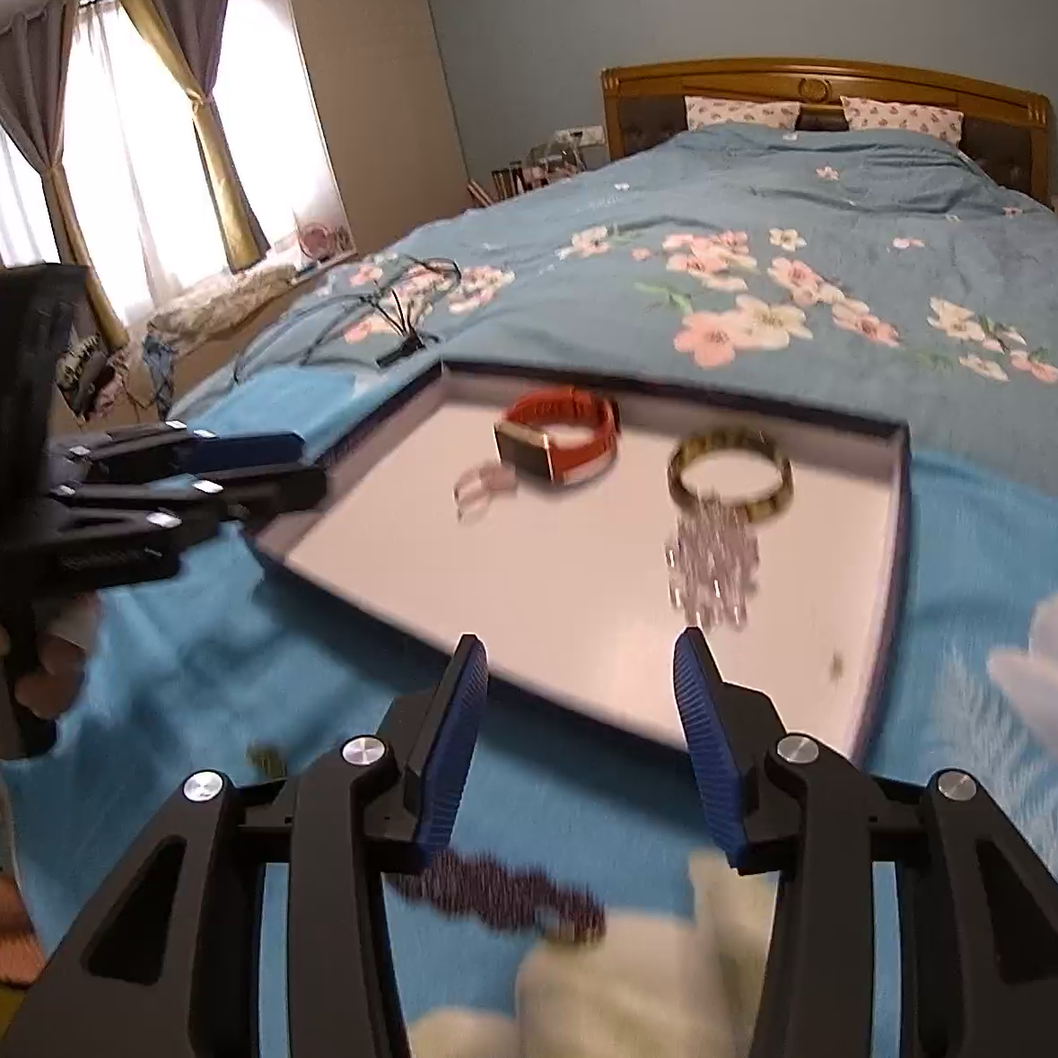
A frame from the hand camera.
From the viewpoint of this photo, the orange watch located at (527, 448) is 28.4 cm away.
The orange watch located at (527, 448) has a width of 6.5 cm.
